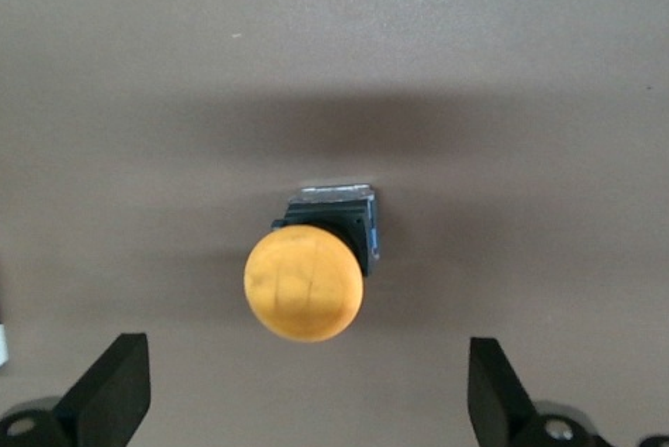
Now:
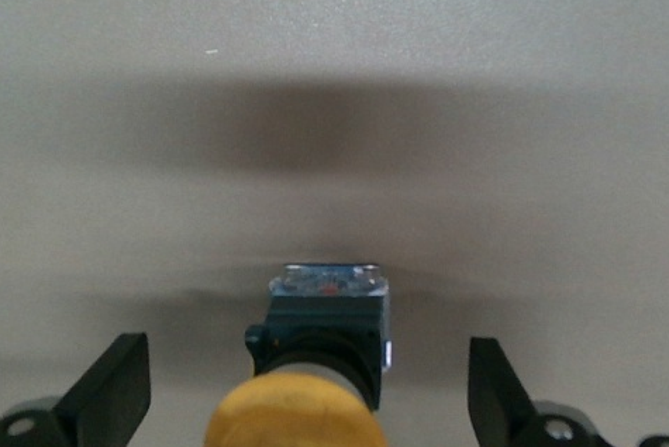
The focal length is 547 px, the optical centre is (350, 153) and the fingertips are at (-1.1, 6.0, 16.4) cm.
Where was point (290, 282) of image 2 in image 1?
[304, 198]
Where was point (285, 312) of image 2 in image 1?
[298, 211]
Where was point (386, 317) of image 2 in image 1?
[371, 212]
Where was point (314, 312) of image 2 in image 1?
[319, 210]
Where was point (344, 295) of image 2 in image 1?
[341, 200]
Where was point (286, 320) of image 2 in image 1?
[299, 215]
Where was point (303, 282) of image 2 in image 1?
[313, 197]
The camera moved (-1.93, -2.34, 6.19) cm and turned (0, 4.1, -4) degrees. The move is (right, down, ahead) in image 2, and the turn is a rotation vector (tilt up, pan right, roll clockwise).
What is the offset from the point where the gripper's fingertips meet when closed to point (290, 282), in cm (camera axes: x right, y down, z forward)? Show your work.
In image 1: (304, 198)
Lens distortion: small
Without the rotation = (304, 198) rotated by (0, -4.1, 4) degrees = (261, 194)
Parallax in y = 194 - 282 = -88 px
Pixels from centre = 194 - 153 = 41 px
Depth = (focal length * move down - pixels from centre * move ahead) / parallax = (547 * (-2.34) - 41 * 6.19) / (-88) = (-1279.98 - 253.79) / (-88) = -1533.77 / (-88) = 17.4 cm
Right of the camera = (x - centre x) * depth / focal length = (290 - 350) * 17.4 / 547 = -1.9 cm
Down from the camera = (y - centre y) * depth / focal length = (282 - 153) * 17.4 / 547 = 4.1 cm
Offset = (right, down, depth) - fingertips = (-1.9, 4.1, 17.4) - (-1.1, 6.0, 16.4) = (-0.8, -1.9, 1.0) cm
Between the fingers? maybe
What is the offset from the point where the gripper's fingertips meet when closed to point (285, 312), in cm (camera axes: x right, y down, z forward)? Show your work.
In image 1: (298, 211)
Lens distortion: small
Without the rotation = (298, 211) rotated by (0, -4.1, 4) degrees = (254, 206)
Parallax in y = 206 - 312 = -106 px
Pixels from centre = 206 - 153 = 53 px
Depth = (focal length * move down - pixels from centre * move ahead) / parallax = (547 * (-2.34) - 53 * 6.19) / (-106) = (-1279.98 - 328.07) / (-106) = -1608.05 / (-106) = 15.2 cm
Right of the camera = (x - centre x) * depth / focal length = (285 - 350) * 15.2 / 547 = -1.8 cm
Down from the camera = (y - centre y) * depth / focal length = (312 - 153) * 15.2 / 547 = 4.4 cm
Offset = (right, down, depth) - fingertips = (-1.8, 4.4, 15.2) - (-1.1, 6.0, 16.4) = (-0.7, -1.6, -1.2) cm
Between the fingers? maybe
